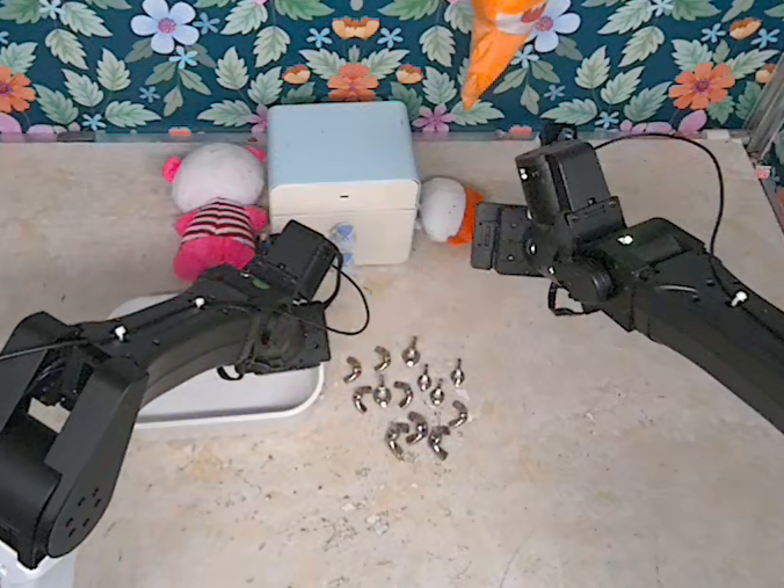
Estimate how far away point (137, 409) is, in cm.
53.1
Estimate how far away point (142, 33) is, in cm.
112.1
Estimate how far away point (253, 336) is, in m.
0.691
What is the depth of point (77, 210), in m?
1.151
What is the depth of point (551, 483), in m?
0.911
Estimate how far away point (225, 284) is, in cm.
70.7
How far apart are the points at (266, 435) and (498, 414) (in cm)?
26.2
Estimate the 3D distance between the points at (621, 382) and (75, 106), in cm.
81.9
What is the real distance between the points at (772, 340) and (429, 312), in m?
0.535
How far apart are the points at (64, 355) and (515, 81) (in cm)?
83.3
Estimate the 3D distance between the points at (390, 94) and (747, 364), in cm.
74.4
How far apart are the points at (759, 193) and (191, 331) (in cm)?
90.7
